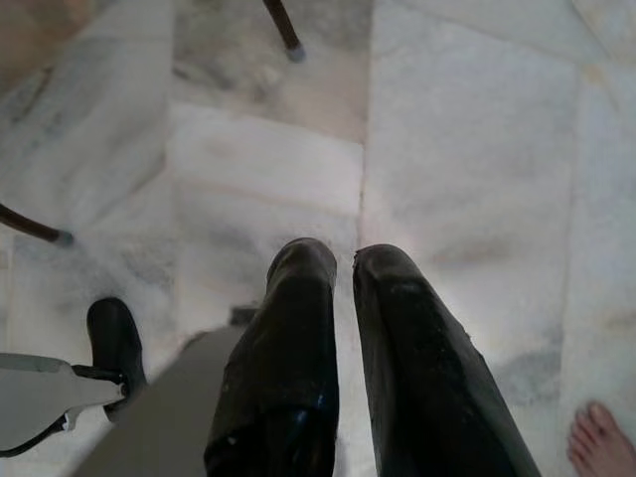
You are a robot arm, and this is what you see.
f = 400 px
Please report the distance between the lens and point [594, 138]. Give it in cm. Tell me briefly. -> The range from the camera to point [594, 138] is 62.6 centimetres.
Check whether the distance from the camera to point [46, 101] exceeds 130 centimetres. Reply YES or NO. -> NO
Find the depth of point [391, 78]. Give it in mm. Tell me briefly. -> The distance from the camera to point [391, 78] is 625 millimetres.
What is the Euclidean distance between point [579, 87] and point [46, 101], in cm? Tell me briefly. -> The segment joining point [579, 87] and point [46, 101] has a length of 85.0 centimetres.
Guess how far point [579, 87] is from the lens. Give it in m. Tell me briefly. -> From where the picture was taken, point [579, 87] is about 0.625 metres away.
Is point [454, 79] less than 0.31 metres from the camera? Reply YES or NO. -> NO
